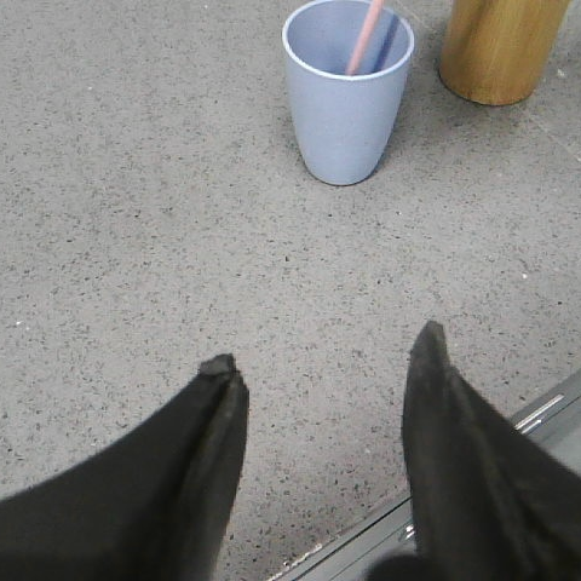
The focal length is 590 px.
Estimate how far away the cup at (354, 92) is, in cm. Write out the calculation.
Actual size ≈ 7.0 cm
Edge pixels: (288, 92), (402, 92)
Apparent size = 402 - 288 = 114 px
Distance from the camera = focal length · actual size / apparent size = 590 · 7.0 / 114 = 36.2 cm
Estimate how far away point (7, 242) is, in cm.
39.1
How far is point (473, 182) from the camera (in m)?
0.435
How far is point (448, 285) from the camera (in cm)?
38.4
